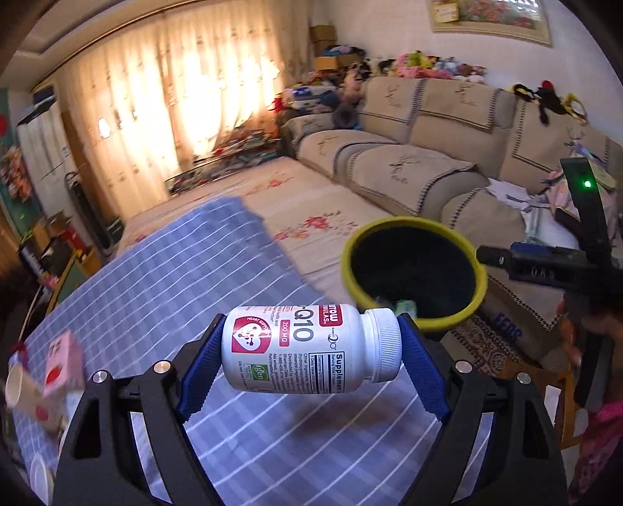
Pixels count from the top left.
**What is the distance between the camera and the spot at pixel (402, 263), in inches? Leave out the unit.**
18

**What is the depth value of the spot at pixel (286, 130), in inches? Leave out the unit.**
82

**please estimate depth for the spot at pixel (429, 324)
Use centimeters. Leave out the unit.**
25

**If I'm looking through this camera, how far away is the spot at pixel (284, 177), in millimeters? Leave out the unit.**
1897

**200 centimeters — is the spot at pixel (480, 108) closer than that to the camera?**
Yep.

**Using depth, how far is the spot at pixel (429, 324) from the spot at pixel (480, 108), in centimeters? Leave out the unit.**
147

